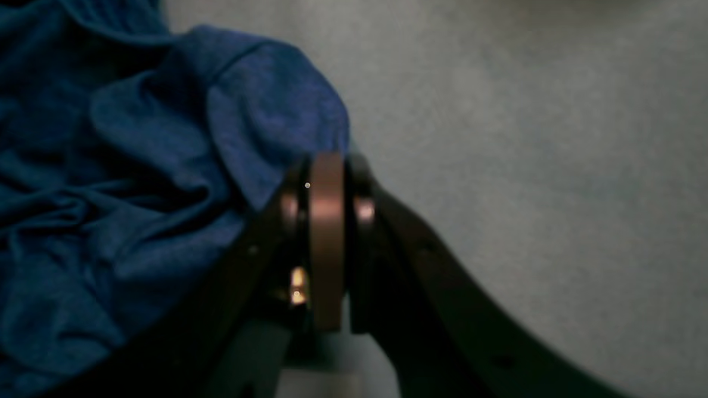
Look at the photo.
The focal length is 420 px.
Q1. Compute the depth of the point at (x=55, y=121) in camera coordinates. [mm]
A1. About 162 mm.

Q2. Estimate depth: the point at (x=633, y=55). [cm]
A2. The point at (x=633, y=55) sits about 13.8 cm away.

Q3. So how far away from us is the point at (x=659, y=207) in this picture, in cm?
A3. Estimated at 13.2 cm.

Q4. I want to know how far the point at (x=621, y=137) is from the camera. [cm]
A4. About 13.6 cm.

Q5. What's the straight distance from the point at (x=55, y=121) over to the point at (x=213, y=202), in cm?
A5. Just about 8.7 cm.

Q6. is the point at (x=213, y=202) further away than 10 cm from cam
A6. Yep.

